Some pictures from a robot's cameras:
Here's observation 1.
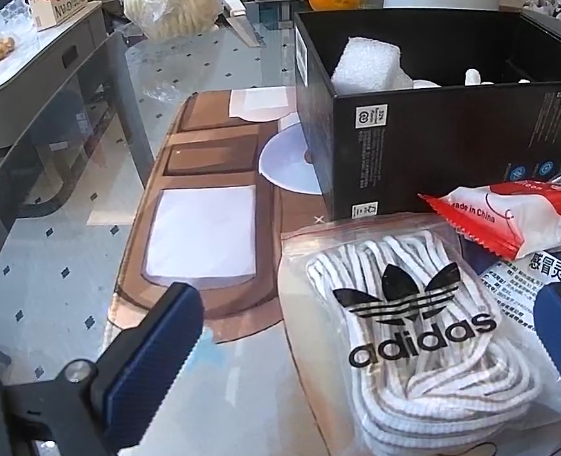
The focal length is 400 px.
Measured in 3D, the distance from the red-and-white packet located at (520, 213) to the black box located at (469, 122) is 1.9 in.
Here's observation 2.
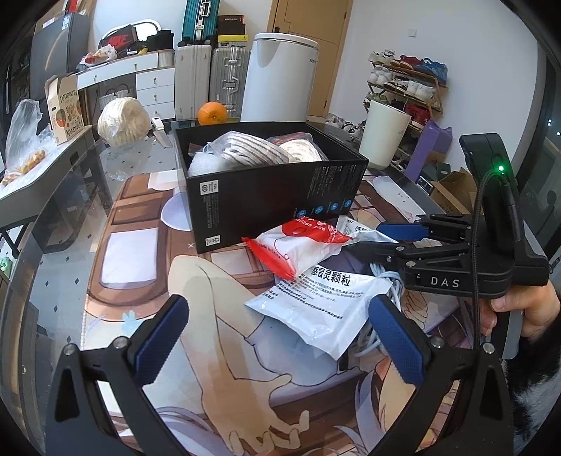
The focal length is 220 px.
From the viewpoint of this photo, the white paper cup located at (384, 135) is 13.2 in away.
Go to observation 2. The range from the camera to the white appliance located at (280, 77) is 12.7 in.
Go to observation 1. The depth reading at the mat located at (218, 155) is 9.7 in.
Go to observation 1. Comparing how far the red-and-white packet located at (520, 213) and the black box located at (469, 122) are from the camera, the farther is the black box.
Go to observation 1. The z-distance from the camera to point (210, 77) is 13.0 in.
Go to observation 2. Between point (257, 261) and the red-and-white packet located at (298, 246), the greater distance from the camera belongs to point (257, 261).
